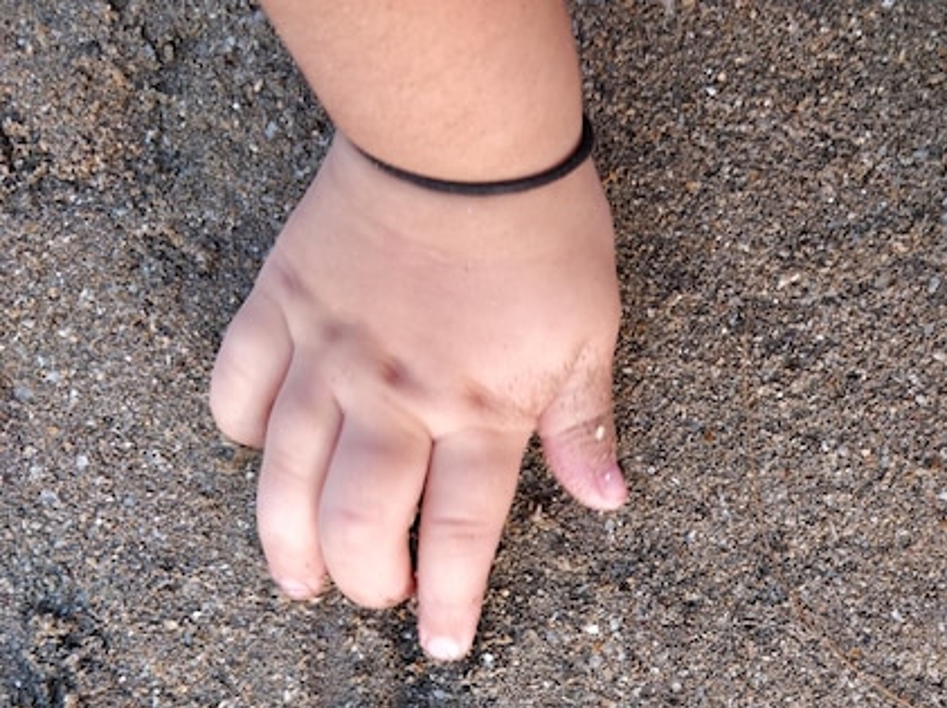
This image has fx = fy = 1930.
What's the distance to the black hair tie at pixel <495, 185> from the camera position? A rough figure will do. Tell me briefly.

The camera is 36 cm from the black hair tie at pixel <495, 185>.

